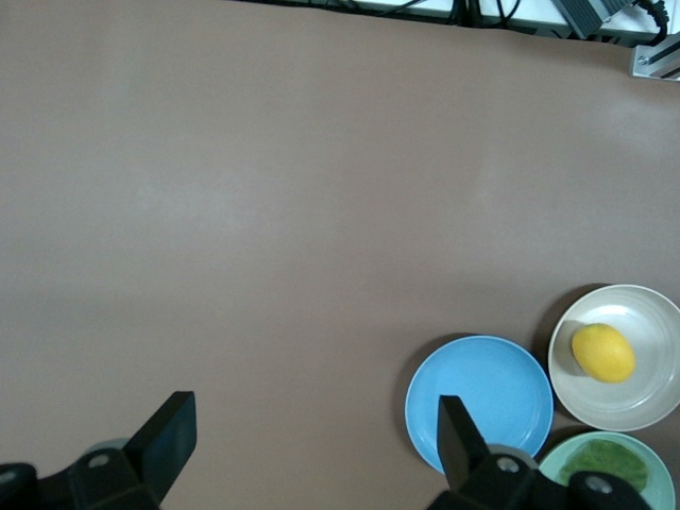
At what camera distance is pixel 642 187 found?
56.2 cm

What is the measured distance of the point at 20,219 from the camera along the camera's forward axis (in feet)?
1.81

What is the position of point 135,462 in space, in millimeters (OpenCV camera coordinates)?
(-58, 57, 115)

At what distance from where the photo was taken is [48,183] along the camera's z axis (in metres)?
0.55

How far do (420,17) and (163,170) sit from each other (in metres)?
0.41

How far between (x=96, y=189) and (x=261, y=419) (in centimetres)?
38.4

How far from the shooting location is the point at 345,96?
0.55 meters

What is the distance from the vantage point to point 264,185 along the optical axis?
0.55 meters

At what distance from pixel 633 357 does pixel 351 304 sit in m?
0.36

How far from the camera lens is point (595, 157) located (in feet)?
1.84

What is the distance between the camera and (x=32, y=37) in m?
0.55

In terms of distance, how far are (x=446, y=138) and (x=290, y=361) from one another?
0.37 meters

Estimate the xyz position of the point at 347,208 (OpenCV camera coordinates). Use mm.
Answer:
(6, -69, 557)

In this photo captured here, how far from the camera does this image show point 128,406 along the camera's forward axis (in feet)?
1.83
